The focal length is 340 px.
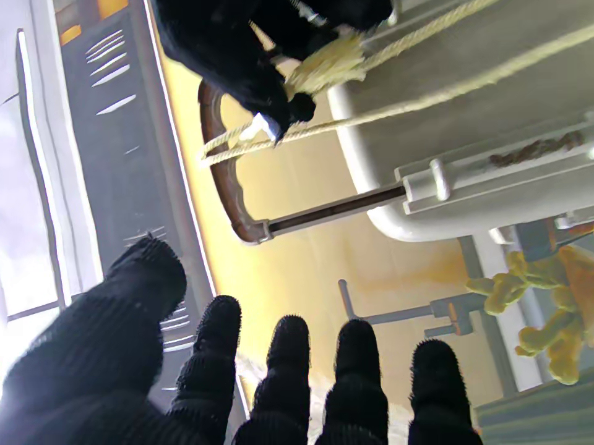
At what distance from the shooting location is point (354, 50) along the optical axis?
169 millimetres

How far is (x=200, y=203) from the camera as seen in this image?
1.618 feet

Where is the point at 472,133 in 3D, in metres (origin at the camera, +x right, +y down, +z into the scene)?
(0.098, -0.050, 0.203)

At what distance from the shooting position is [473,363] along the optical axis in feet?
1.27

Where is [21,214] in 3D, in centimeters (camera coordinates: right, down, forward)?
(-51.7, -1.6, 58.9)

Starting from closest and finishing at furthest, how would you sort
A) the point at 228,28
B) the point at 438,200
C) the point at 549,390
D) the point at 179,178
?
the point at 228,28, the point at 438,200, the point at 549,390, the point at 179,178

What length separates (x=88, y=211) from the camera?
1.798 ft

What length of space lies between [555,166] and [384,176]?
86 millimetres

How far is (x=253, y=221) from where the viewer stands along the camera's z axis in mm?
229

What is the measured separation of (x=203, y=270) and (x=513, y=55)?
0.42 m

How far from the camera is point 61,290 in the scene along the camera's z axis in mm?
552

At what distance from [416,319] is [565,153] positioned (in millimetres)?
267

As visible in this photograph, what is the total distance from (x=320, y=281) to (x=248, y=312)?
0.363ft

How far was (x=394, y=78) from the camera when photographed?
0.21 meters

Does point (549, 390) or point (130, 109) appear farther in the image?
point (130, 109)

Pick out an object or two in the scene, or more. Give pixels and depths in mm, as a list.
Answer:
- suitcase (503,123): 200 mm

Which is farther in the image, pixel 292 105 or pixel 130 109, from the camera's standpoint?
pixel 130 109

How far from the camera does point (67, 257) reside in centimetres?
55.4
